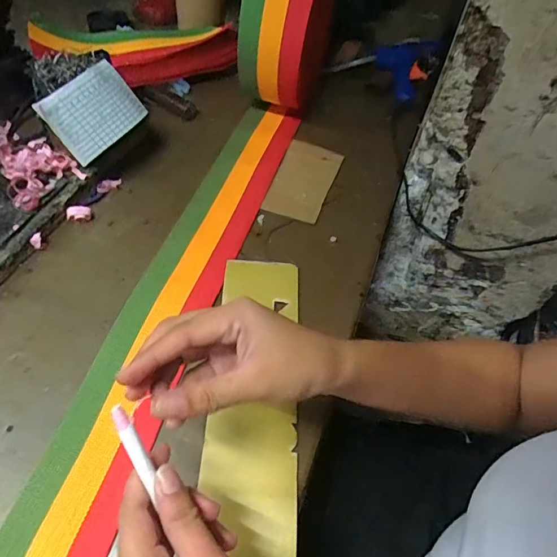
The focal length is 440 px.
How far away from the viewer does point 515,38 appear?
1.090 ft

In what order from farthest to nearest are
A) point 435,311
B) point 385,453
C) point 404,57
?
point 404,57, point 435,311, point 385,453

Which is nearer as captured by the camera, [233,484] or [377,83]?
[233,484]

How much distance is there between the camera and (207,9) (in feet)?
2.347

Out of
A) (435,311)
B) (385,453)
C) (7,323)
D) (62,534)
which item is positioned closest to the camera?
(62,534)

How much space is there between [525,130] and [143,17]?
685 mm

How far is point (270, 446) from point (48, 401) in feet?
0.630

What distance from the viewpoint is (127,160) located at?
21.41 inches

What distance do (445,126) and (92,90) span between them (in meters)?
0.361

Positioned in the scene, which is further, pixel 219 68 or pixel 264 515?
pixel 219 68

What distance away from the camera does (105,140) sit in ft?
1.573

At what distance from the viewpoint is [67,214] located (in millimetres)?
484

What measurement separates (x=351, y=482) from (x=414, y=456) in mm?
74

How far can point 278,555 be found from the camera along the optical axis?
1.026ft

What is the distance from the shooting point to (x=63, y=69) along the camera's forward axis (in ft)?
1.518

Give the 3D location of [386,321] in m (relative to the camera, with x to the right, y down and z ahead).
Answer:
(0.165, 0.066, 0.666)

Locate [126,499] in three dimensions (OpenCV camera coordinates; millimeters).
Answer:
(-80, 116, 229)

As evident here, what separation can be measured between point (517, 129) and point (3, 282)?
1.631ft

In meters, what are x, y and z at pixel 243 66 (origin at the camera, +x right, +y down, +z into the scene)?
(-0.046, -0.278, 0.573)

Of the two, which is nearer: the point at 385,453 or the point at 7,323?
the point at 7,323

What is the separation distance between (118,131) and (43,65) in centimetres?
9.5

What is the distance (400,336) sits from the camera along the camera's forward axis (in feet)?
2.225

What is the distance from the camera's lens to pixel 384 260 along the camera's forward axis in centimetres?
61.3
